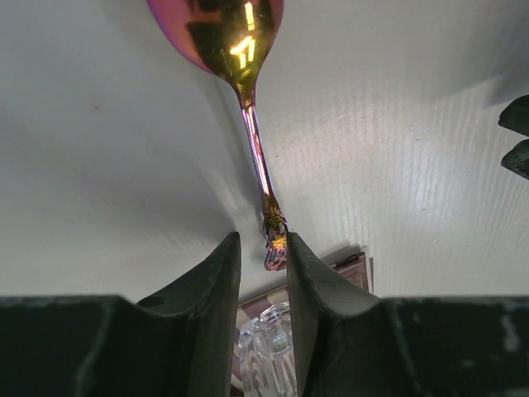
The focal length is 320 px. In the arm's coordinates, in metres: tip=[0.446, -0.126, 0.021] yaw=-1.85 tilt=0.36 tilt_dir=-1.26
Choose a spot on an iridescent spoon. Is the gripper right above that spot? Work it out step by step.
Iridescent spoon: at (226, 36)
Spot straight below the gripper: (262, 239)
Gap right in the image ~ -0.012 m
Gap up in the image ~ 0.090 m
Image right, in the arm's axes = (cos(yaw), sin(yaw)) = (cos(-1.85), sin(-1.85)) = (-0.276, -0.961)
Image up, in the arm's axes = (-sin(yaw), cos(yaw)) = (0.961, -0.276)
Move = gap right * image right + gap up * image up = -0.012 * (-0.276, -0.961) + 0.090 * (0.961, -0.276) = (0.090, -0.013) m
Goal = tip + move = (0.446, -0.126) + (0.090, -0.013) = (0.536, -0.139) m
Distance to move = sqrt(0.090**2 + (-0.013)**2) = 0.091 m
Lined up (within 0.02 m)? 0.091 >= 0.02, so no
